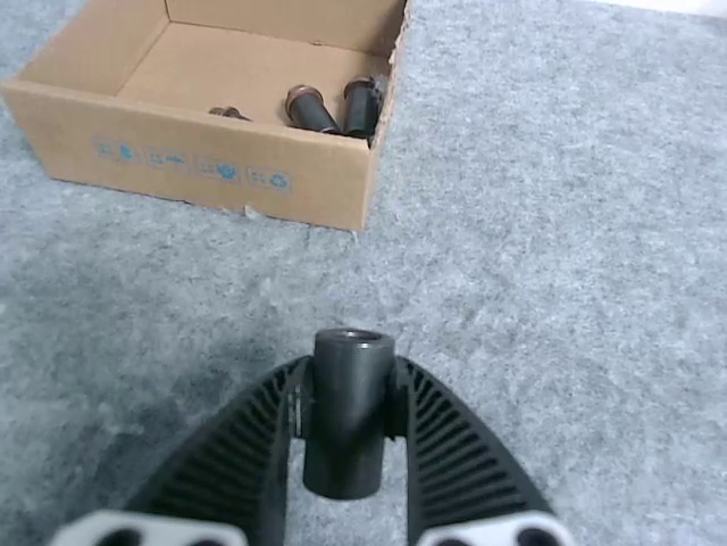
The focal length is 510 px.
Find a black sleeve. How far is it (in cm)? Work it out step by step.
Location: (344, 427)
Endpoints: (301, 408), (386, 419)
Size in pixels = sqrt((386 - 301)**2 + (419 - 408)**2) = 86 px
True size ~ 2.1 cm
Distance from the camera = focal length * true size / size in pixels = 510 * 2.1 / 86 = 12.5 cm
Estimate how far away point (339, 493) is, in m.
0.12
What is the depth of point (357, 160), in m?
0.20
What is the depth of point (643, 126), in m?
0.29
